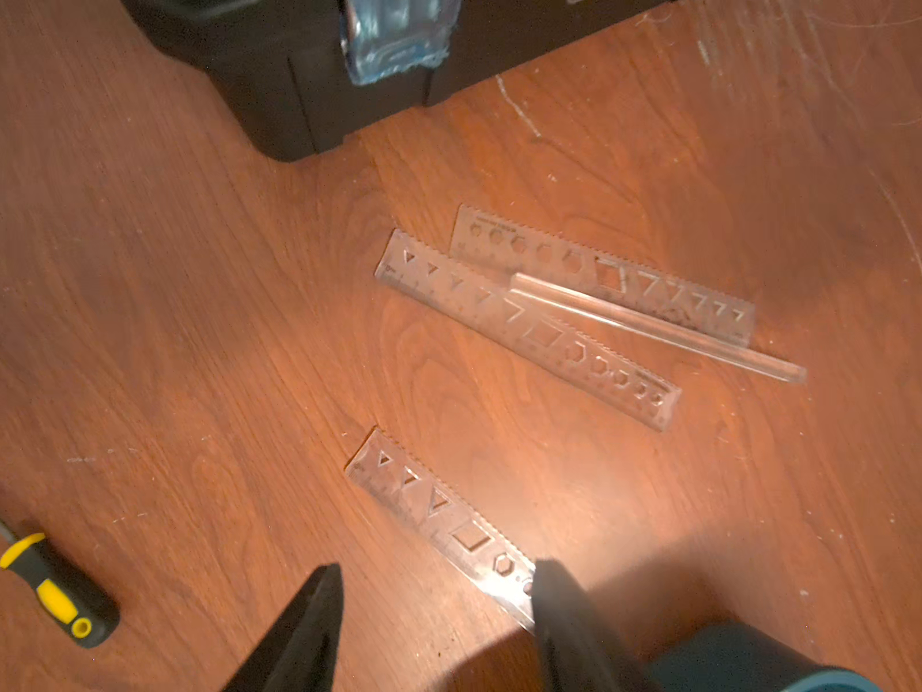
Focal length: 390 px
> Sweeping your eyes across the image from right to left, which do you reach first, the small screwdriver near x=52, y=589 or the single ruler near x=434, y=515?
The single ruler.
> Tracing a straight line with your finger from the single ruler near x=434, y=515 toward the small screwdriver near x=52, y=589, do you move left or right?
Left.
